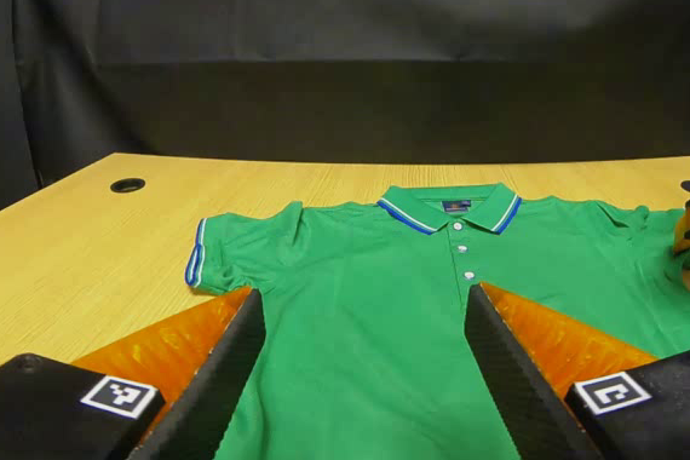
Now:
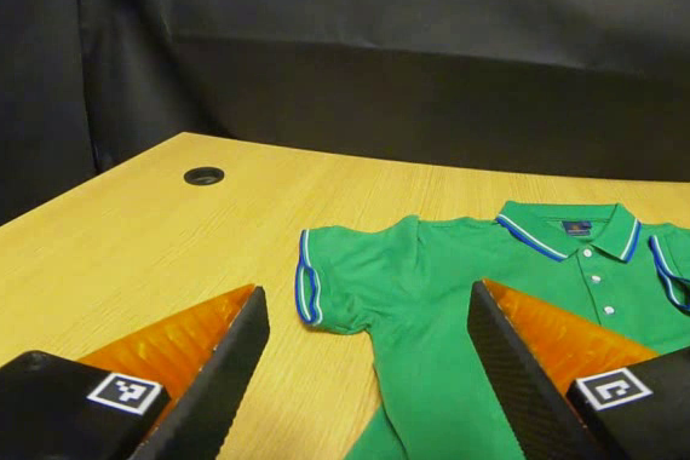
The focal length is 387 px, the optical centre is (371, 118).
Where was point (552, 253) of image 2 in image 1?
[423, 228]
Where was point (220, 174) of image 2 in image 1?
[142, 183]
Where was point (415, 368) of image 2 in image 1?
[283, 324]
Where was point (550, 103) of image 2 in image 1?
[427, 96]
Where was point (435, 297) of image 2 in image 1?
[304, 265]
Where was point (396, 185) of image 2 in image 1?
[295, 181]
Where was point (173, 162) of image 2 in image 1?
[102, 177]
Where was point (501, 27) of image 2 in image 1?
[373, 32]
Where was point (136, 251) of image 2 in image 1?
[72, 246]
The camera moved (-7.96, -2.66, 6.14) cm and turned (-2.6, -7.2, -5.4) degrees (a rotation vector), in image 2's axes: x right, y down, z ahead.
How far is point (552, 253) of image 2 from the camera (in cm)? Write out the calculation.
In image 1: (423, 228)
Lens distortion: too large to triangulate
Depth by eye ~ 31.3 cm
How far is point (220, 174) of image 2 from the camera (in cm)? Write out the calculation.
In image 1: (142, 183)
Lens distortion: too large to triangulate
Depth by eye ~ 45.9 cm
